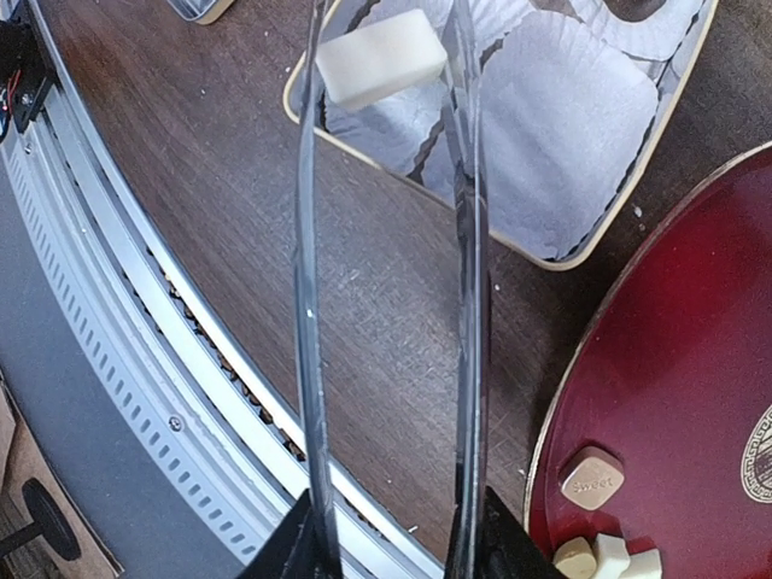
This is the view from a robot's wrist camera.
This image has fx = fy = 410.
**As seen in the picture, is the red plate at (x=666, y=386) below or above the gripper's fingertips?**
above

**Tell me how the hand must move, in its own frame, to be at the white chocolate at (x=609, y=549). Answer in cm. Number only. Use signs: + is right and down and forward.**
+10.3, +8.9, +2.4

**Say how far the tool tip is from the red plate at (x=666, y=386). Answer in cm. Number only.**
13.1

